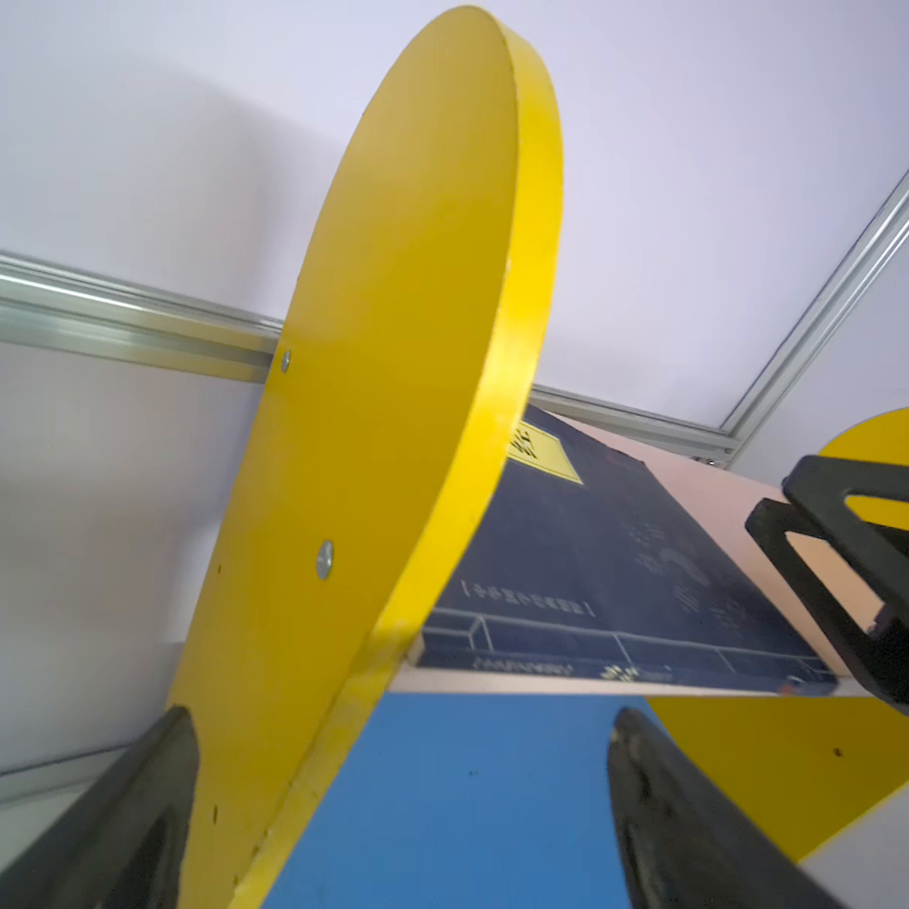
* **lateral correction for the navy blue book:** Right: 63 millimeters.
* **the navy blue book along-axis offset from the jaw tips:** 69 millimeters.
